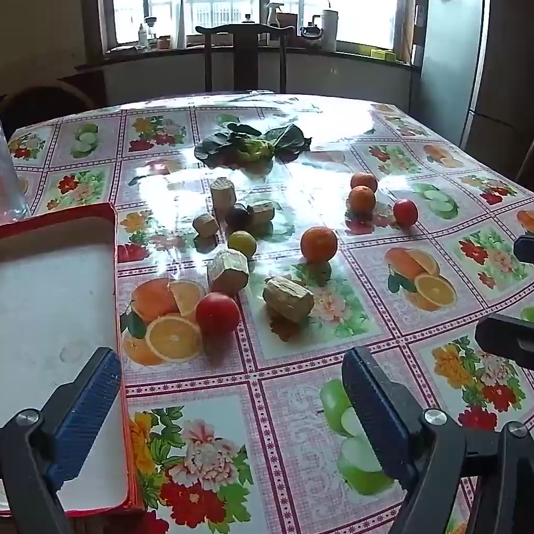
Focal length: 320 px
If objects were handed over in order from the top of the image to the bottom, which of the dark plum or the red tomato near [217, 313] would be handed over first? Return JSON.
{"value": "the dark plum"}
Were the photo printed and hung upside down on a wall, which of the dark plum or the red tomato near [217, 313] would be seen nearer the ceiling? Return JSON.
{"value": "the red tomato"}
